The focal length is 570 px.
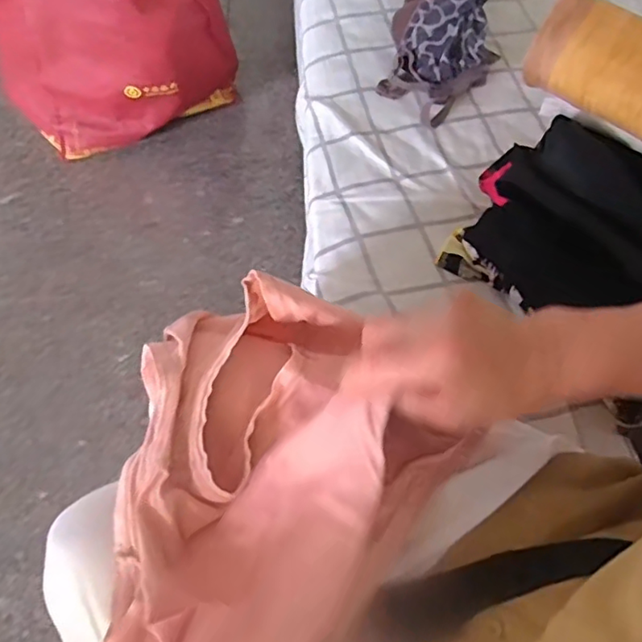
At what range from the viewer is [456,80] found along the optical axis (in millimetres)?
628

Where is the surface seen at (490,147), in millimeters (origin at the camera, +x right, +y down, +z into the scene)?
(192, -196, 615)

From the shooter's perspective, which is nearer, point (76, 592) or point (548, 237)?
point (76, 592)

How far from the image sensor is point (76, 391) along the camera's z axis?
0.944m

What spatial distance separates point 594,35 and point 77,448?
86.0cm

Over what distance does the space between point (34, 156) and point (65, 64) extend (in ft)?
0.760

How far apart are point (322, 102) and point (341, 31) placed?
0.146 metres

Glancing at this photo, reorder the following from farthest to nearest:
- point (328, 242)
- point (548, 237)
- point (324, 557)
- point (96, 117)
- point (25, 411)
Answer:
point (96, 117) > point (25, 411) > point (328, 242) > point (548, 237) > point (324, 557)

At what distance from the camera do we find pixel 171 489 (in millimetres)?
381

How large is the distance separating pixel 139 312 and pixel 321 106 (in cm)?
49.6

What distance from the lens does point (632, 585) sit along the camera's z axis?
227 millimetres

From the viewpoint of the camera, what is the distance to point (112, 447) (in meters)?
0.908

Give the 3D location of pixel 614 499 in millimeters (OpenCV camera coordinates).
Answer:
(190, 115, 371)

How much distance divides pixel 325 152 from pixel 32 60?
27.09 inches

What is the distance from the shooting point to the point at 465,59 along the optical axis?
2.051ft

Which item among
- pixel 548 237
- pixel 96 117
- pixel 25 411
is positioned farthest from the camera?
pixel 96 117

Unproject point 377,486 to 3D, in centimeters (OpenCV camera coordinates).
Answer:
(3.2, 9.0, 32.7)

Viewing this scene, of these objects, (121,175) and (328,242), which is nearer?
(328,242)

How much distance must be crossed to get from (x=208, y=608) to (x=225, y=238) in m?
0.784

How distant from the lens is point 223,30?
1.100 meters

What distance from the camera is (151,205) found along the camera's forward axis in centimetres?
109.3

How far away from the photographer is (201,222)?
3.533 ft

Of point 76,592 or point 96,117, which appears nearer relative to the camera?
point 76,592
